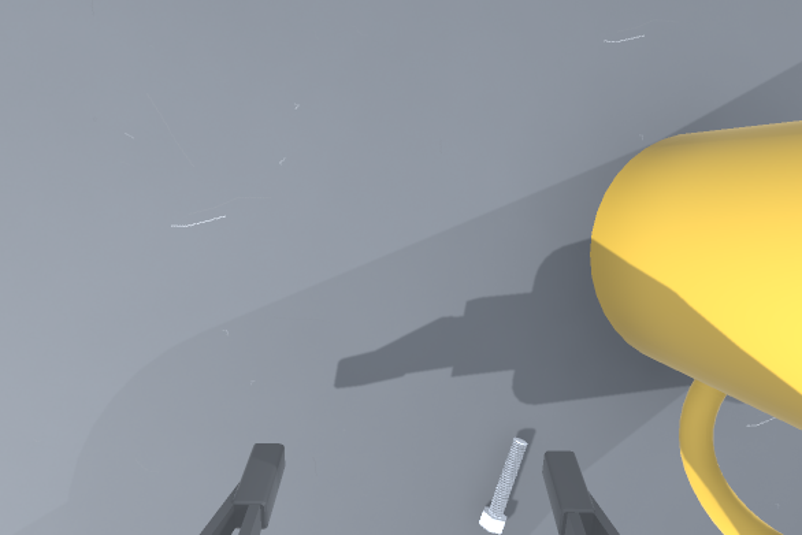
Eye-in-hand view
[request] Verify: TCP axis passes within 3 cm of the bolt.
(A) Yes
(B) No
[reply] B
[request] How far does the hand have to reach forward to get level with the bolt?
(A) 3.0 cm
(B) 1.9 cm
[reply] A
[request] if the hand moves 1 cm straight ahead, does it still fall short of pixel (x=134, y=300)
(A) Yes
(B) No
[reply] A
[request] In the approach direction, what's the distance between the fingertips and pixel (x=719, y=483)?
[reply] 1.0 cm
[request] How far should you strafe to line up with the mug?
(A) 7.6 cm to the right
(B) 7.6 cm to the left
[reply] A
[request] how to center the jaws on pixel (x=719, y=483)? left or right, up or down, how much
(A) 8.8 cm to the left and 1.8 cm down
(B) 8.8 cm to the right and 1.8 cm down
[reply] B
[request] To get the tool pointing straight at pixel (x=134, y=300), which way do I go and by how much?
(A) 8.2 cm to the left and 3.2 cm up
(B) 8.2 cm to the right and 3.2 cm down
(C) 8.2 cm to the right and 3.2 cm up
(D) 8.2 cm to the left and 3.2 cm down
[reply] A
